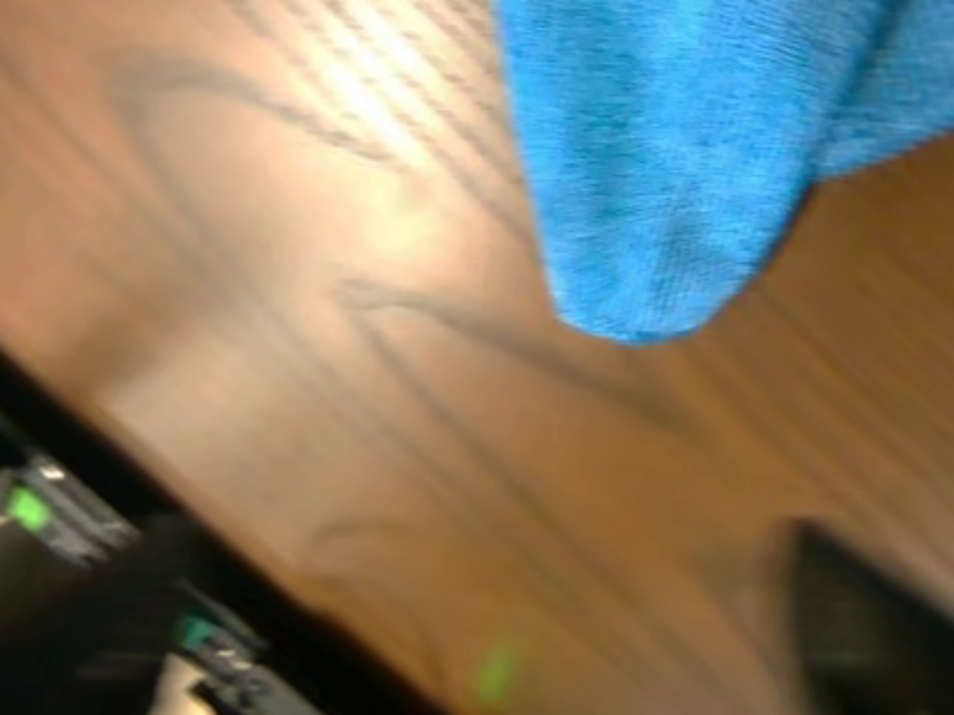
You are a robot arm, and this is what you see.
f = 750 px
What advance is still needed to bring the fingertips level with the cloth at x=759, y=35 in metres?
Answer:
0.084
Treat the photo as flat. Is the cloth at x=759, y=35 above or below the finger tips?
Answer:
above
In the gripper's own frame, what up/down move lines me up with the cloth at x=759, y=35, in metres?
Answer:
up by 0.058
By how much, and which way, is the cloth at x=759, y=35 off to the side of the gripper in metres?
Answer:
right by 0.056
